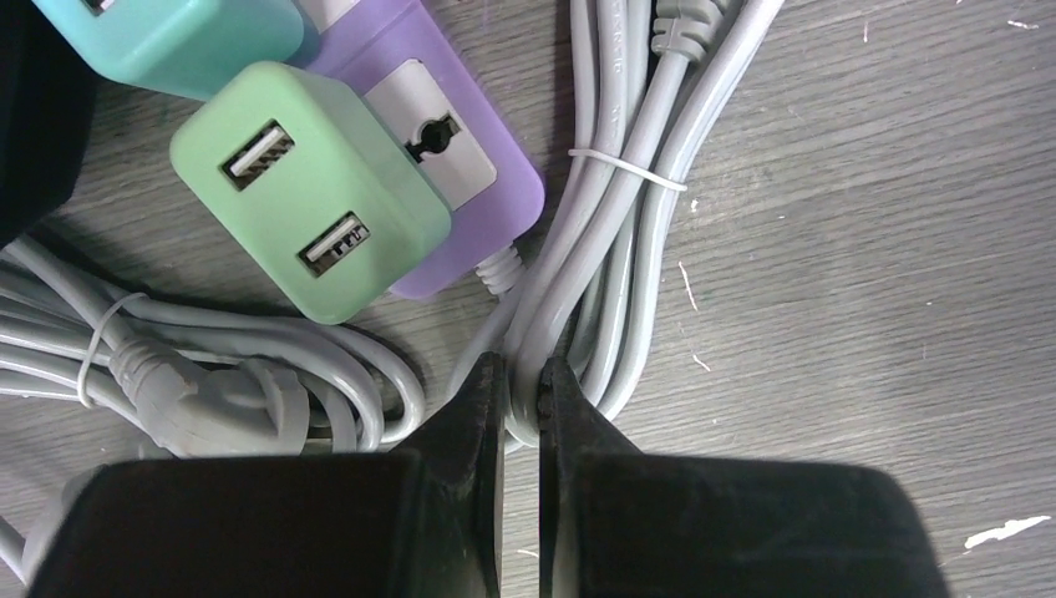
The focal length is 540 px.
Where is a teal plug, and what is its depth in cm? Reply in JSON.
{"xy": [174, 44], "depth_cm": 8.0}
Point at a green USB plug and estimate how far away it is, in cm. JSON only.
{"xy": [311, 199], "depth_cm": 8.5}
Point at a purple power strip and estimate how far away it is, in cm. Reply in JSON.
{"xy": [480, 175], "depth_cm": 12.8}
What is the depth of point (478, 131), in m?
0.126
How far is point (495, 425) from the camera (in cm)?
9.3
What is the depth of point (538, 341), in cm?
13.6
